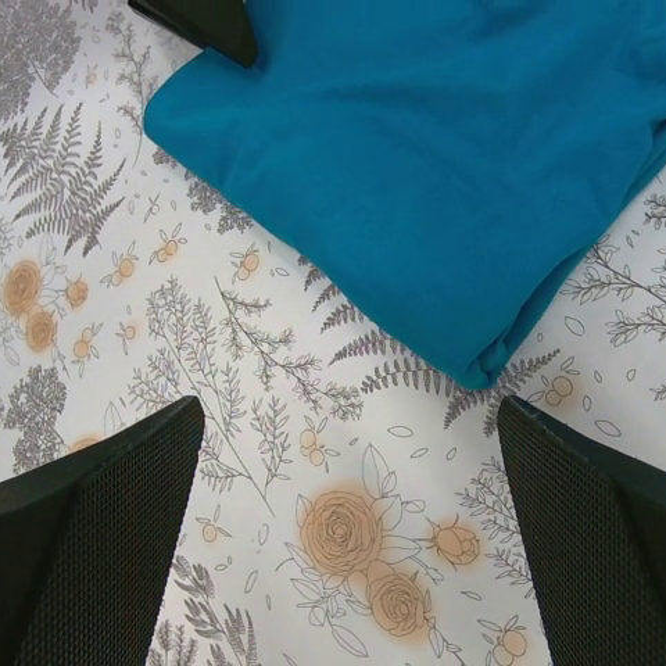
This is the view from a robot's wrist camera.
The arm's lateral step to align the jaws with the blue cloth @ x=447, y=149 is 4.4 cm to the right.
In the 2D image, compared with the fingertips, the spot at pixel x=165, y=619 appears lower.
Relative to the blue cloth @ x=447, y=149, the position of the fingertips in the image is lower.
